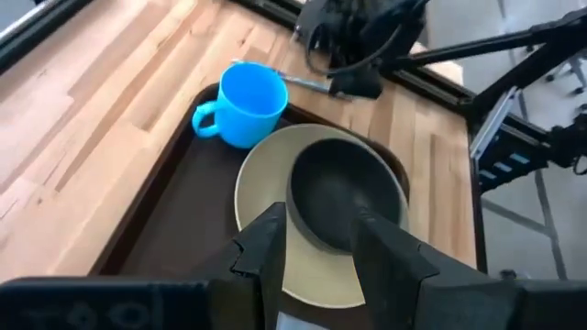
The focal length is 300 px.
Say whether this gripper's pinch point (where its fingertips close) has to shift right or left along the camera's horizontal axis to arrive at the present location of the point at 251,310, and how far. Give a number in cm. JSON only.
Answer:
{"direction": "left", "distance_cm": 1.8}

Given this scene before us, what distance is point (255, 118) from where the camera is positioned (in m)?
0.35

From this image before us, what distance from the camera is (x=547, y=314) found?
0.04 meters

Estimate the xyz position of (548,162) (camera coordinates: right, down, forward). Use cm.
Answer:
(62.0, -1.3, 72.0)

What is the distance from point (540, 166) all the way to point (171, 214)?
84.2 centimetres

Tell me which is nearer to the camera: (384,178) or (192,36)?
(384,178)

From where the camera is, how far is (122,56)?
433 millimetres

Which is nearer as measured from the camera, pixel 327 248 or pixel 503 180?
pixel 327 248

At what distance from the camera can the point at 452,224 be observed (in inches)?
20.23

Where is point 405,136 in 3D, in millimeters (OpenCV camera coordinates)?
(212, -61, 573)

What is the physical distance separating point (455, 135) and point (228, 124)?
50.1 cm

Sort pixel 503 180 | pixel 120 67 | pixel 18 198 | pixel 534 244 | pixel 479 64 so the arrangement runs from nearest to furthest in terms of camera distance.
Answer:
1. pixel 18 198
2. pixel 120 67
3. pixel 503 180
4. pixel 534 244
5. pixel 479 64

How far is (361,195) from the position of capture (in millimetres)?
418

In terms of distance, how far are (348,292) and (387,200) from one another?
0.414 feet

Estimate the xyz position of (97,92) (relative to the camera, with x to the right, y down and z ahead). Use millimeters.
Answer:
(-266, -102, 395)

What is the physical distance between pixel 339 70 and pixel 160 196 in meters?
0.29

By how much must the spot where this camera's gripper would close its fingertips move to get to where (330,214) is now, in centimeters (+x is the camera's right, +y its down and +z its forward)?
(3.6, 4.4, 28.7)

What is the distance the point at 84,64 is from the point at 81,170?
0.17 m

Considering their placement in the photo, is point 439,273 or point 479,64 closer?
point 439,273

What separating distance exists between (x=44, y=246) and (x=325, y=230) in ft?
0.99

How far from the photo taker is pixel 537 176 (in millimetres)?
2225

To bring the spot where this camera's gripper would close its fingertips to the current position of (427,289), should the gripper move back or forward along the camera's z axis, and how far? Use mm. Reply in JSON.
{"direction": "back", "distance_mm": 52}

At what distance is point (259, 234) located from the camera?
0.08 meters

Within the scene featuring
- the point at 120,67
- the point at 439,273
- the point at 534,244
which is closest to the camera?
the point at 439,273

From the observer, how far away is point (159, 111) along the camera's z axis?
0.41m

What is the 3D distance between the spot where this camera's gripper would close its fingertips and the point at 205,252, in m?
0.28

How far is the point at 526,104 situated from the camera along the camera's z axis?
2.95 m
